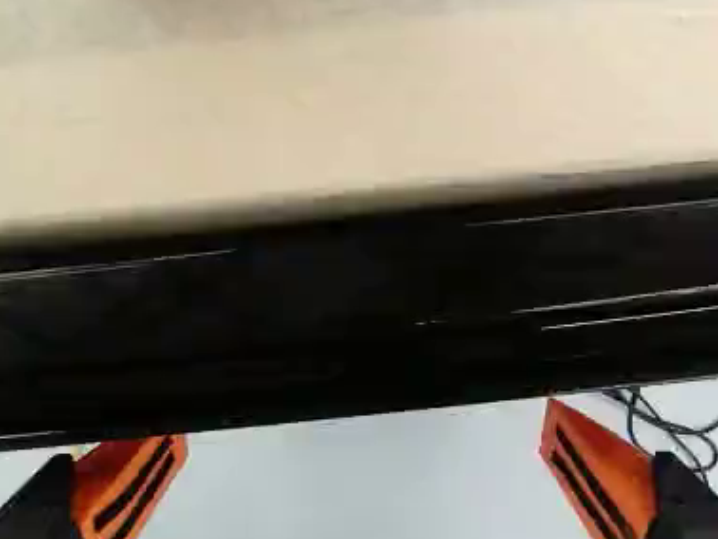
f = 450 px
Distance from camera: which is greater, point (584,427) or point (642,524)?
point (584,427)

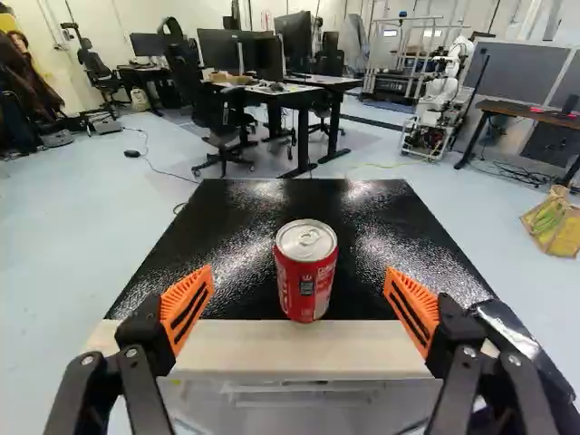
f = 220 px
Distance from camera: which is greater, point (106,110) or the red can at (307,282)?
point (106,110)

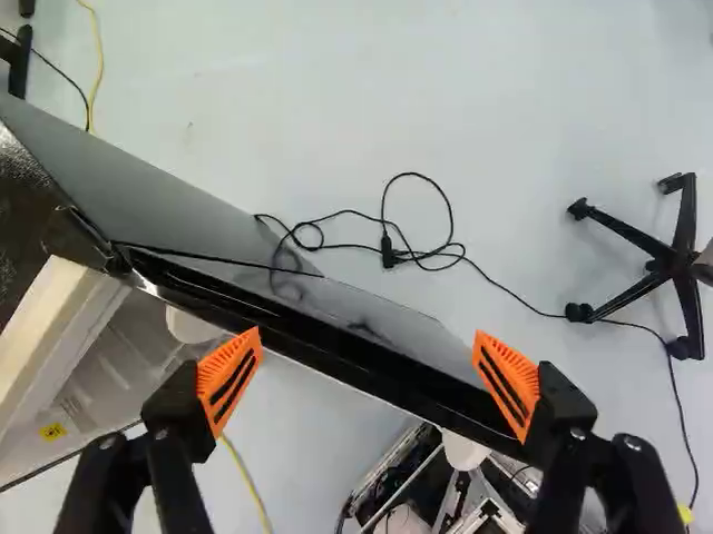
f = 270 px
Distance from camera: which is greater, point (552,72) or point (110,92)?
point (110,92)

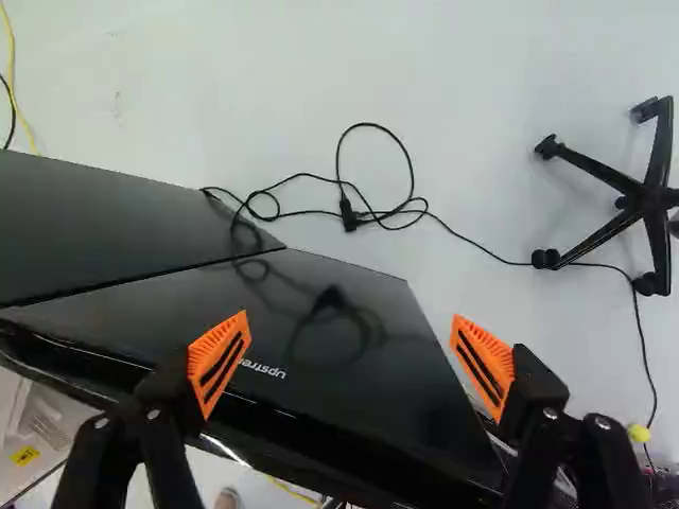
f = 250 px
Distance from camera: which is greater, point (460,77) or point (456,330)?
point (460,77)

